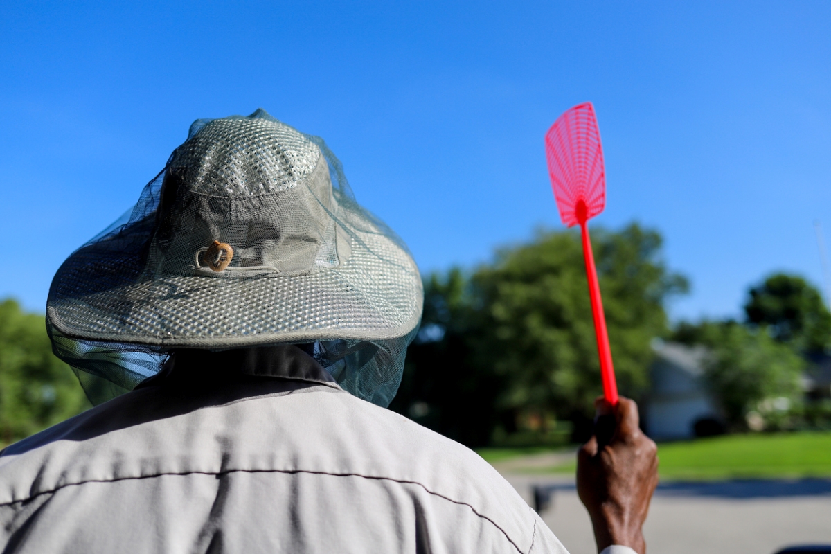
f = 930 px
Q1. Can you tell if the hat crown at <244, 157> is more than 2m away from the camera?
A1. nope

